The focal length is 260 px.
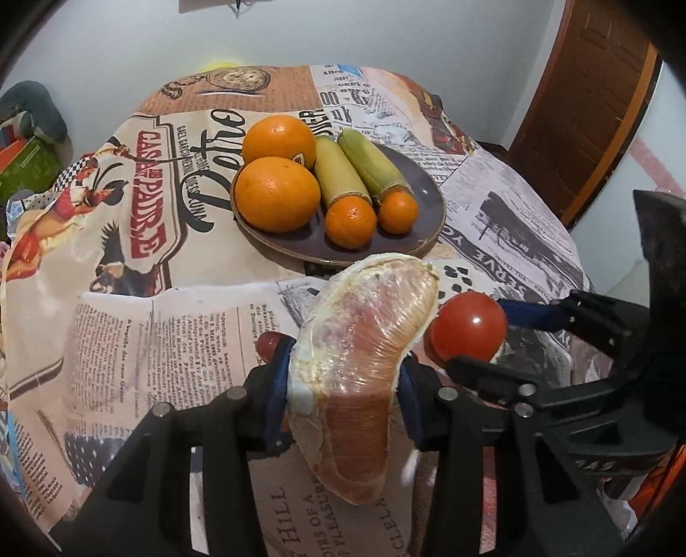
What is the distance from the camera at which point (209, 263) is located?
175 millimetres

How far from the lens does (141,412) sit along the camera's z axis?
0.107 metres

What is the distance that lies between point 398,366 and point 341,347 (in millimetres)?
23

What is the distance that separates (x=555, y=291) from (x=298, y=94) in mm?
504

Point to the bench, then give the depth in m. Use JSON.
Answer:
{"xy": [180, 326], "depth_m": 0.146}

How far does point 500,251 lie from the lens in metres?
0.238

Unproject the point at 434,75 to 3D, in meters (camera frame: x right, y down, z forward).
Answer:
(0.535, -1.192, 1.159)

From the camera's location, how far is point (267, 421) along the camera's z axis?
6.9 cm

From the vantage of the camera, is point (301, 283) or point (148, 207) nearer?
point (301, 283)

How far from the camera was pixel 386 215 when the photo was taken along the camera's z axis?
198 millimetres

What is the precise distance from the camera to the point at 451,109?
140.1 centimetres

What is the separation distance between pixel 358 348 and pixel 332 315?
0.053 ft

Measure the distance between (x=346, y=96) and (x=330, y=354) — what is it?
477 mm

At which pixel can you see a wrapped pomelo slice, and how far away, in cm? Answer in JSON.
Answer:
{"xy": [365, 343], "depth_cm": 9.4}

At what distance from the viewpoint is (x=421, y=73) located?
113.3cm

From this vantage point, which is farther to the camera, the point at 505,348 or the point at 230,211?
the point at 230,211

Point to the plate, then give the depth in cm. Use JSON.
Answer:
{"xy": [429, 214], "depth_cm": 22.4}

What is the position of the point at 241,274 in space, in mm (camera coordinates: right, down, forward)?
(-72, -1, 176)

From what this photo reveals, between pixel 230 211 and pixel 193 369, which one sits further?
pixel 230 211

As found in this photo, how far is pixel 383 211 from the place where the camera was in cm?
19.9
